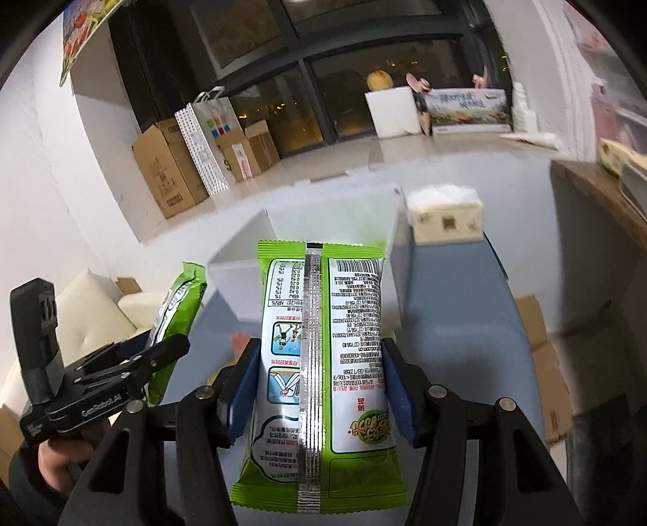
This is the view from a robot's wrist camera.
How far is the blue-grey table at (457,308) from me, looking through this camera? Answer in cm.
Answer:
29.8 centimeters
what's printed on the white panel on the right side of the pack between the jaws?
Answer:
It has a barcode with lines of small dark text below it, and a colourful logo near the bottom.
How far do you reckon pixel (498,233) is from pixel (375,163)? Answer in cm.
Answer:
36.0 centimeters
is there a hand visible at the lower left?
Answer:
Yes, part of a hand shows at the lower left, by the other black gripper.
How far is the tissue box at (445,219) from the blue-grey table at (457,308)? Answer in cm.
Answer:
16.7 centimeters
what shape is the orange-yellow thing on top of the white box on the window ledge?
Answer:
It's roughly round, like a small ball.
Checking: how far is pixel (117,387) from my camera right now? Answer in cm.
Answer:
10.7 centimeters
